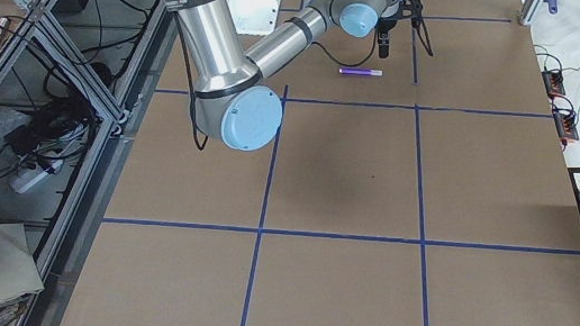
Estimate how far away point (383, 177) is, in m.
1.11
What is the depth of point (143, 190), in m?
1.09
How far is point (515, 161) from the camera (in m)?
1.14
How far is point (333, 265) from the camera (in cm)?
97.8
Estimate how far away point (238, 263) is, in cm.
97.9
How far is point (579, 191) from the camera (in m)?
1.10
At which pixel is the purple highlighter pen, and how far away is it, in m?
(369, 72), 1.311 m
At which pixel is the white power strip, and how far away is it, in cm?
(32, 178), 188.0 cm
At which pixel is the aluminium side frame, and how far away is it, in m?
(69, 62), 1.749 m
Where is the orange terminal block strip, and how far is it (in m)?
(564, 120), 1.293 m
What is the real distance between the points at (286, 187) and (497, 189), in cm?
55.5
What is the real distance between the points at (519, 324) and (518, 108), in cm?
59.6
